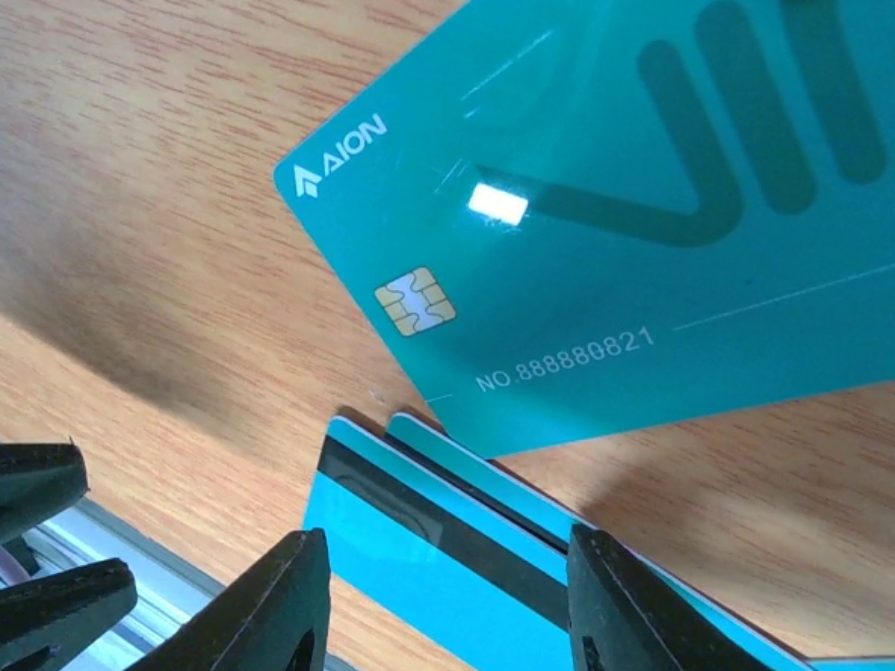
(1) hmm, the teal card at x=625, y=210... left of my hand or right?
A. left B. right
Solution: B. right
